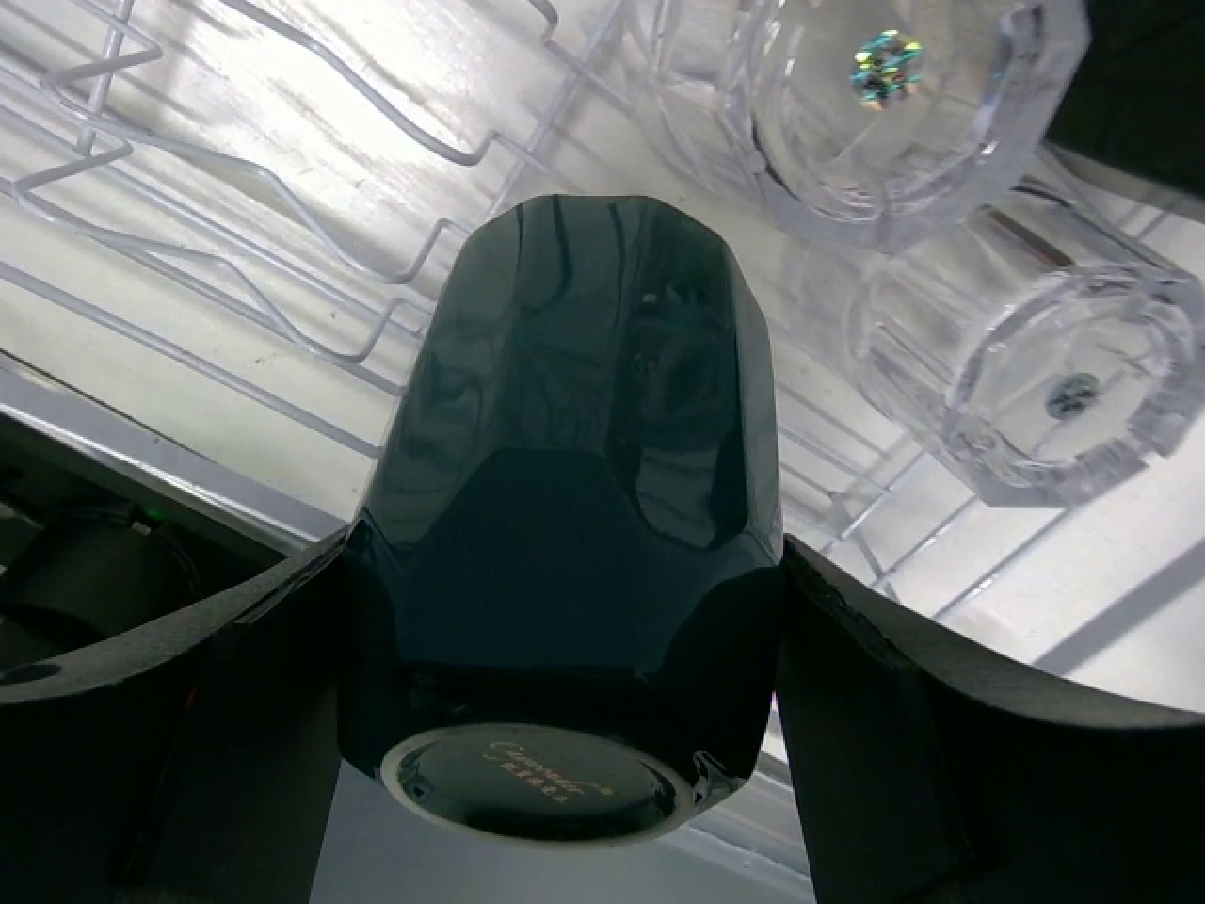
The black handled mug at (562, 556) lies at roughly 4 in from the camera.
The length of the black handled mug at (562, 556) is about 5 in.
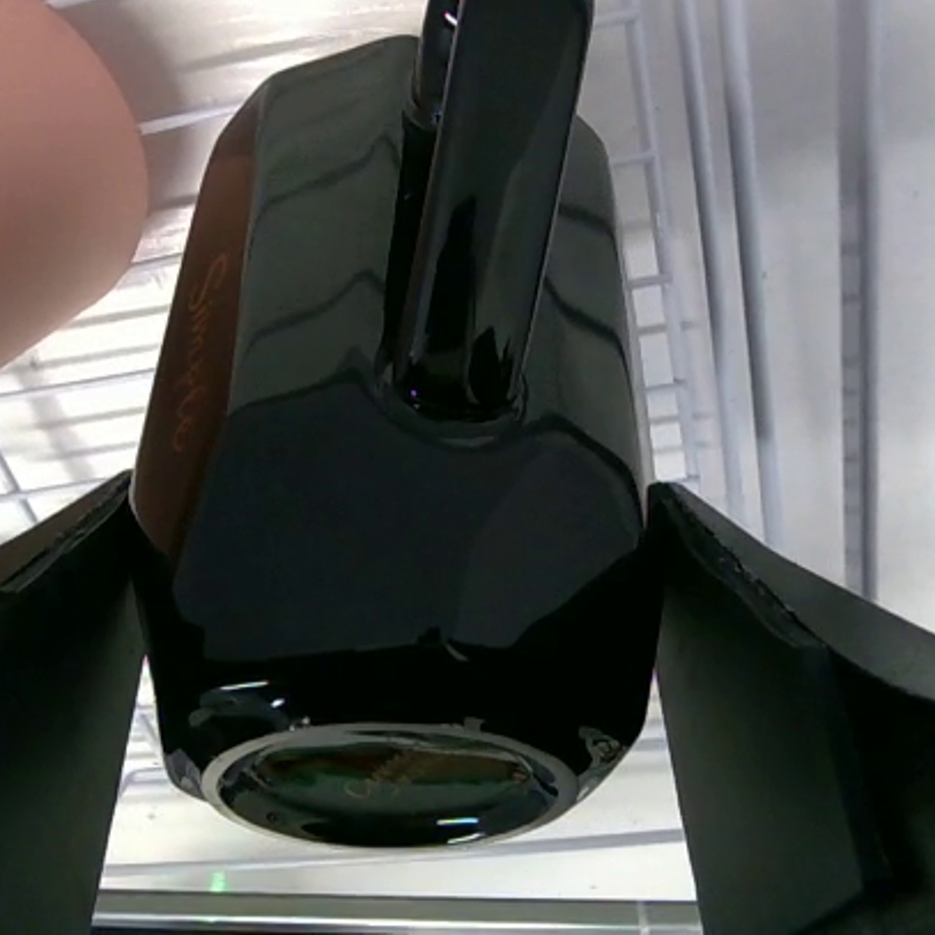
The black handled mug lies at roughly 4 in from the camera.
